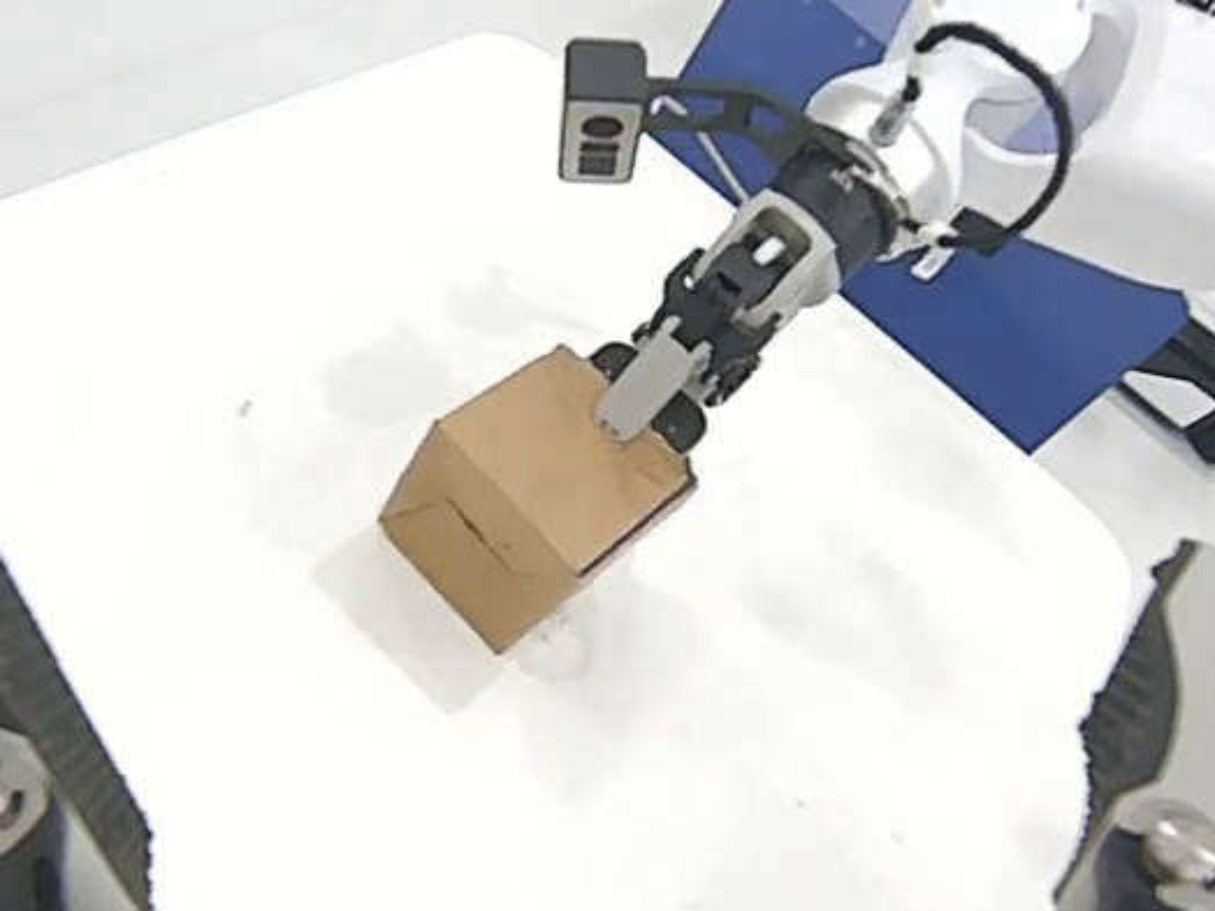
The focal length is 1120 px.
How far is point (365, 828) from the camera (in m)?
0.406
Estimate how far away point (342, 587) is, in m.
0.464
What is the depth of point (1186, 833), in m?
0.089
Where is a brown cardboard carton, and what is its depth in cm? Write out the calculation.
Position in the image: (511, 504)
Edge pixels: (425, 577), (598, 426)
Span in the image = sqrt((598 - 425)^2 + (577 - 426)^2) = 230 px
Real span ≈ 9.7 cm
Depth = focal length * real span / span in the image = 1120 * 9.7 / 230 = 47.2 cm
